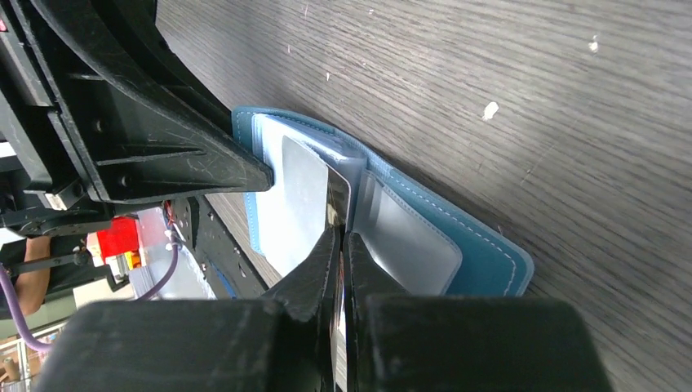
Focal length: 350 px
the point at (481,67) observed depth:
10.5 centimeters
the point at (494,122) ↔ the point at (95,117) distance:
16.4 centimeters
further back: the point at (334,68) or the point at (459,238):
The point at (334,68)
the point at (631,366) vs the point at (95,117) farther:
The point at (95,117)
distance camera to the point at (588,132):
8.7 centimeters
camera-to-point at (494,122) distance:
10.5 centimeters
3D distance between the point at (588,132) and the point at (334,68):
10.4 centimeters
